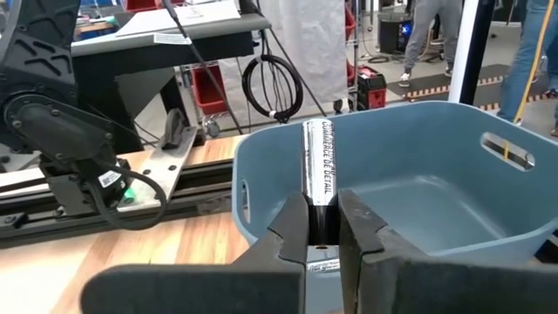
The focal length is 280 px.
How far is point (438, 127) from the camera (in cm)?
25.9
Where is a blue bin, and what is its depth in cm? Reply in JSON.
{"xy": [436, 174], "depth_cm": 27.3}
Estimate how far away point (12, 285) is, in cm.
23.7
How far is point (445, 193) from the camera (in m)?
0.261
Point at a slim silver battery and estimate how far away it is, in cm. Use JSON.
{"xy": [320, 170], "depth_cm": 10.7}
